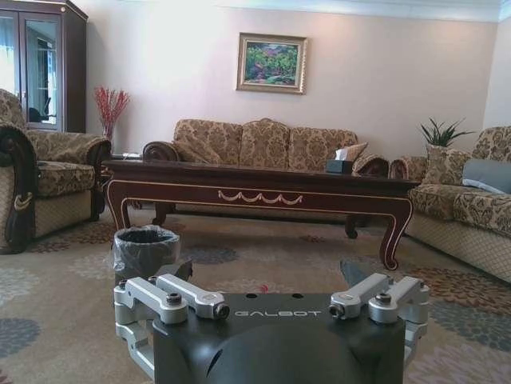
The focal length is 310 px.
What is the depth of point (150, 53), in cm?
362.3
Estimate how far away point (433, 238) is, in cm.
214.5
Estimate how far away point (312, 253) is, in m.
1.957
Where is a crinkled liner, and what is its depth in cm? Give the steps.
Pixel: (144, 248)
Edges: (112, 251), (180, 251)
Apparent size = 180 - 112 = 68 px
Physical size ≈ 22.9 cm
Distance = focal length × physical size / apparent size = 310 × 22.9 / 68 = 104.4 cm
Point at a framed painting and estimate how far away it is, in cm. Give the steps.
Pixel: (272, 60)
Edges: (238, 61), (305, 65)
Apparent size = √((305 - 238)² + (65 - 61)²) = 67 px
Physical size ≈ 76.8 cm
Distance = focal length × physical size / apparent size = 310 × 76.8 / 67 = 355.3 cm
